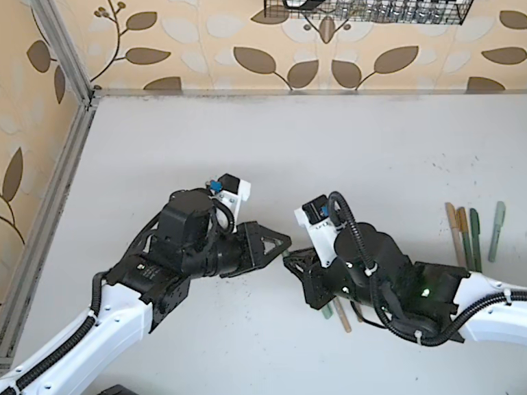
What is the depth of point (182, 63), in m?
1.220
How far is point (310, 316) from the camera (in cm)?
88.9
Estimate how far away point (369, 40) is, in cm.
115.7
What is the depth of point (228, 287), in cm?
93.0
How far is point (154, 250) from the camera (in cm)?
64.2
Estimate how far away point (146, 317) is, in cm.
56.8
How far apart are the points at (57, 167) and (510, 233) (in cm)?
99.7
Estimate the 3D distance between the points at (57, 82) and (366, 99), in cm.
73.6
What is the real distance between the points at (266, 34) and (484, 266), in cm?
66.7
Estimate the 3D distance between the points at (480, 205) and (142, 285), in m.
0.720
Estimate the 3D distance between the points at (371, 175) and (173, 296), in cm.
59.7
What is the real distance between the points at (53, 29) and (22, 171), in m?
0.329
